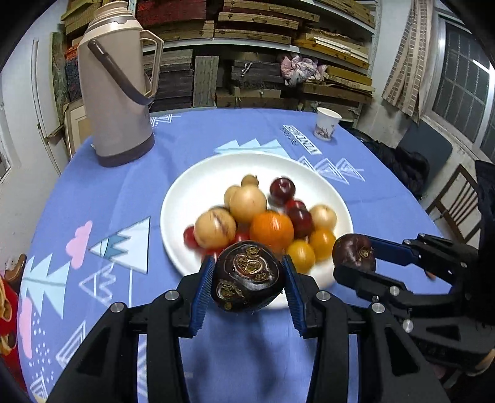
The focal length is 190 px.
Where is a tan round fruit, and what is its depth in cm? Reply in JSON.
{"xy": [215, 228], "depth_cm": 18.1}
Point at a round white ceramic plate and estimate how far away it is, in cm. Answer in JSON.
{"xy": [200, 188], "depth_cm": 28.6}
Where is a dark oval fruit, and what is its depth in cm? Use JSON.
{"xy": [248, 273], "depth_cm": 10.3}
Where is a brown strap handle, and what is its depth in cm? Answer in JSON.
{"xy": [121, 79], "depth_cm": 22.2}
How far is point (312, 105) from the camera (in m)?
1.251
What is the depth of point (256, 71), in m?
1.077
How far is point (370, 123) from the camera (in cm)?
137.3
